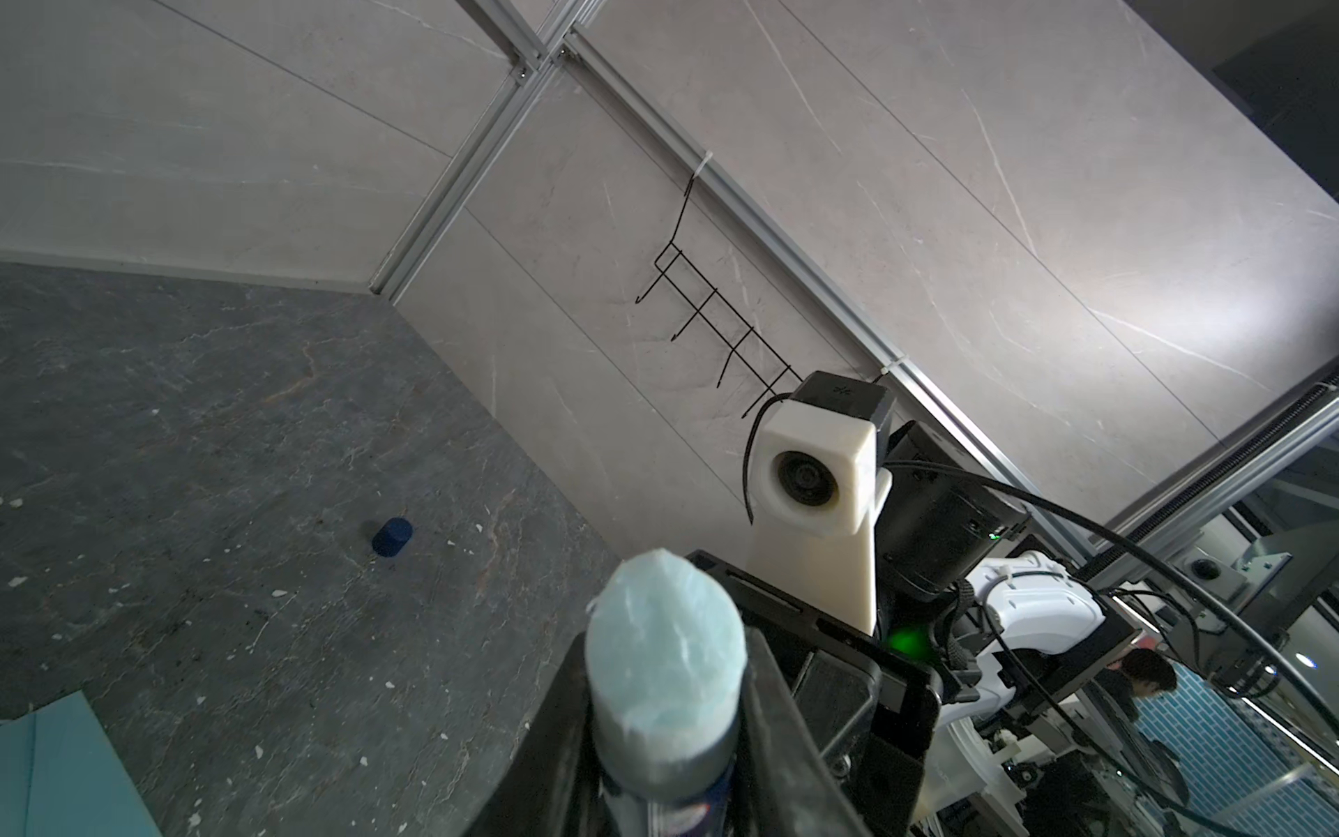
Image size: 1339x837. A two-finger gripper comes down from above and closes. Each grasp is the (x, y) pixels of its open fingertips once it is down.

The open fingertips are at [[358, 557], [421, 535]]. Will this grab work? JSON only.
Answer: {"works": true}

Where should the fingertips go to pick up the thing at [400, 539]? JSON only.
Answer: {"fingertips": [[368, 527], [411, 557]]}

